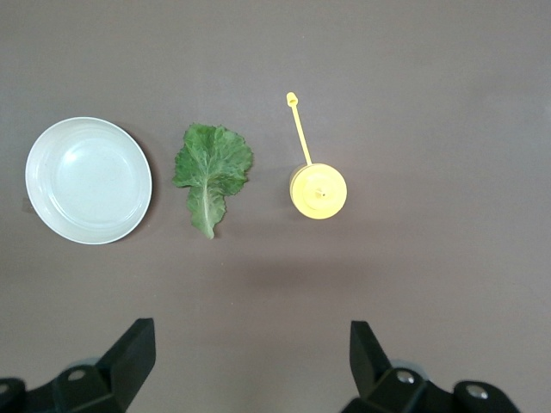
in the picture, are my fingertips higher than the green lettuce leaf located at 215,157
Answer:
No.
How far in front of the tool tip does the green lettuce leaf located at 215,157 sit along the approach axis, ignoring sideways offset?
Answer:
Along where the gripper points, the separation between its tips and the green lettuce leaf located at 215,157 is 367 millimetres.
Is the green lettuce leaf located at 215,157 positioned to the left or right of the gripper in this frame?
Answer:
To line up with the green lettuce leaf located at 215,157, the gripper must shift left.
